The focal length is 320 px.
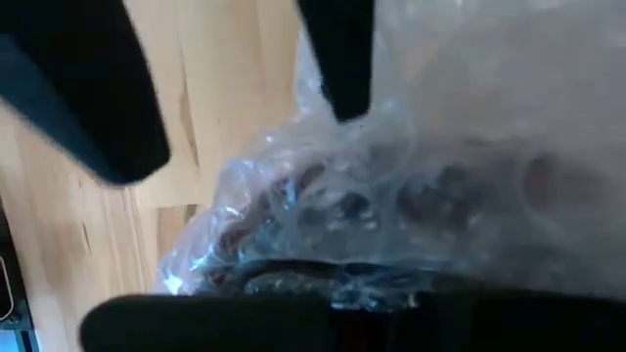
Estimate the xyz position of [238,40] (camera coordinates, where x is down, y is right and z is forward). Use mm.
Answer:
(-69, -37, 159)

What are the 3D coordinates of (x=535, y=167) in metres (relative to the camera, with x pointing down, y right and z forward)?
(-0.005, 0.109, 0.153)

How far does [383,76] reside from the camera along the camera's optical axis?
0.149m

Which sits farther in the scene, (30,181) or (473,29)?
(30,181)

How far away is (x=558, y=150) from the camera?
0.151m

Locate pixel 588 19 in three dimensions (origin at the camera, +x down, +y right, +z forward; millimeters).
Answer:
(-67, 116, 132)

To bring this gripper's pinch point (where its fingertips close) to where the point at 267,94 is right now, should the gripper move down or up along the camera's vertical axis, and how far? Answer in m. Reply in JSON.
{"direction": "up", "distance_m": 0.061}

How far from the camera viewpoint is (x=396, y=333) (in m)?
0.057

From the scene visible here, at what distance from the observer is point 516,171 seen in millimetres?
153

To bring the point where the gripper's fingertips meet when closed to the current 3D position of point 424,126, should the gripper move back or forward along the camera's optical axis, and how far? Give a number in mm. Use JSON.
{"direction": "forward", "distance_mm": 42}

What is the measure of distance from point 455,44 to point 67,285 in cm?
26.6

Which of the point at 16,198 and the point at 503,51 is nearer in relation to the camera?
the point at 503,51

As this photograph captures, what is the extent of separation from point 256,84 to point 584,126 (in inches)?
6.28

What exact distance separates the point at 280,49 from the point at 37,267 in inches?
8.26

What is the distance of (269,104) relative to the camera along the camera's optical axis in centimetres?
16.2

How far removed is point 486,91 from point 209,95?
13.8cm

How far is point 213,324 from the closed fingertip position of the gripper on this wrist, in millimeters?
78

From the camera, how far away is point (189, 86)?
16.8 cm

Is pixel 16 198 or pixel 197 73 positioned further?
pixel 16 198

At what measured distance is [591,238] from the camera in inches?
5.92

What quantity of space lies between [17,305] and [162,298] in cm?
25.1

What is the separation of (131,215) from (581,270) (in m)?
0.241

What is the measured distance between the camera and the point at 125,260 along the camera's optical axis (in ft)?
0.632

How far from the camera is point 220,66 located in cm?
16.3

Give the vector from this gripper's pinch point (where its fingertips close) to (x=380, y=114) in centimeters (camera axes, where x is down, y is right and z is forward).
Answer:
(-4.8, 2.2, 4.3)
